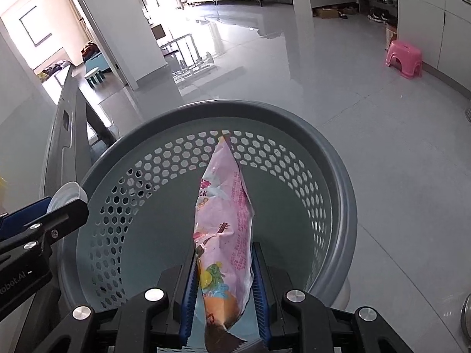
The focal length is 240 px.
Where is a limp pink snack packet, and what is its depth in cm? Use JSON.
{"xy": [223, 210], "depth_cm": 11.5}
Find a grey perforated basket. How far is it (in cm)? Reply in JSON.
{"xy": [142, 186], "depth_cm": 28.9}
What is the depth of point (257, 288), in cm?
9.1
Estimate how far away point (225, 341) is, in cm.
8.8
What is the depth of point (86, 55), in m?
2.854
